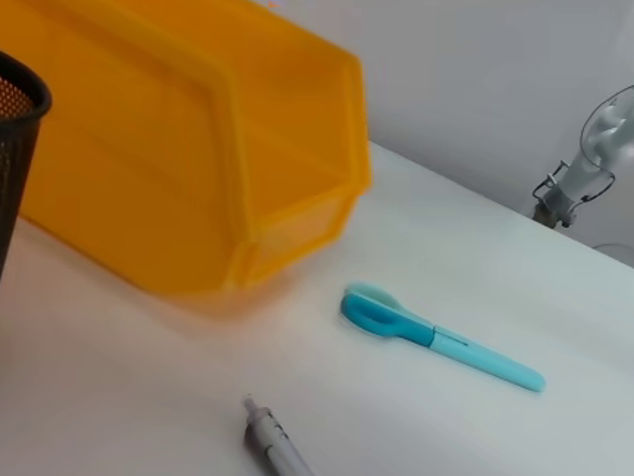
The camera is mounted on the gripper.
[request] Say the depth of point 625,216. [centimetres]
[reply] 219.6 centimetres or so.
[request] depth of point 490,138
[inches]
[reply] Somewhere near 31.8 inches.
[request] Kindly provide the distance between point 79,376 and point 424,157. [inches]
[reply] roughly 20.8 inches
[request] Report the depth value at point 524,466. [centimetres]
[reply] Roughly 41.2 centimetres.
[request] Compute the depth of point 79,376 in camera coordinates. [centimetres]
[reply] Roughly 35.2 centimetres.
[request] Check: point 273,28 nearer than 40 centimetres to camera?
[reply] no
